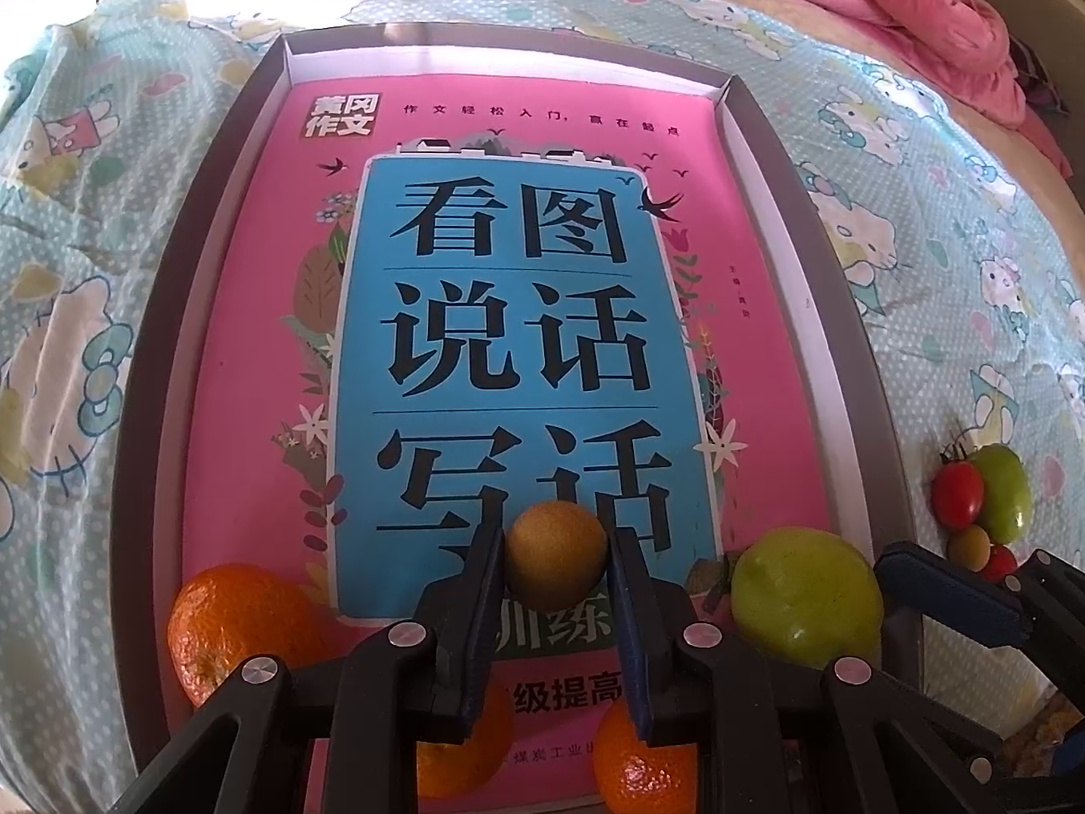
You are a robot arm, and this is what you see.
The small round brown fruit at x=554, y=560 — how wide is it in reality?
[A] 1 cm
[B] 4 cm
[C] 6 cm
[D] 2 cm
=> D
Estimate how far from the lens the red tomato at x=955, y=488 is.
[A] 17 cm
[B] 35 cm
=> A
